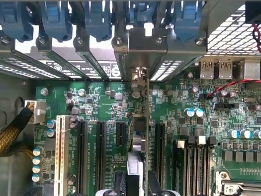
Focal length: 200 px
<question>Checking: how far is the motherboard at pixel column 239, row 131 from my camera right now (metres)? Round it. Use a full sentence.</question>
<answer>The distance between the lens and the motherboard at pixel column 239, row 131 is 0.21 metres.</answer>
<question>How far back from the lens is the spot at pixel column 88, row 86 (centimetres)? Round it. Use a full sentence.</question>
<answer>Measured from the camera, the spot at pixel column 88, row 86 is 21 centimetres away.</answer>
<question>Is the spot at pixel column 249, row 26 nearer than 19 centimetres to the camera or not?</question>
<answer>Yep.</answer>
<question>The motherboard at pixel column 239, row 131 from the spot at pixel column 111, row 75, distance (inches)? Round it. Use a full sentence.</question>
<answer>Measured in 3D, the distance from the motherboard at pixel column 239, row 131 to the spot at pixel column 111, row 75 is 6 inches.</answer>
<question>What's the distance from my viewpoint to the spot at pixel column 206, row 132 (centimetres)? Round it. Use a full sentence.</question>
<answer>The spot at pixel column 206, row 132 has a depth from the camera of 21 centimetres.</answer>
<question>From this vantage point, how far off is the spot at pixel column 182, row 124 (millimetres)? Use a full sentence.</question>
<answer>Seen from the camera, the spot at pixel column 182, row 124 lies at a depth of 209 millimetres.</answer>
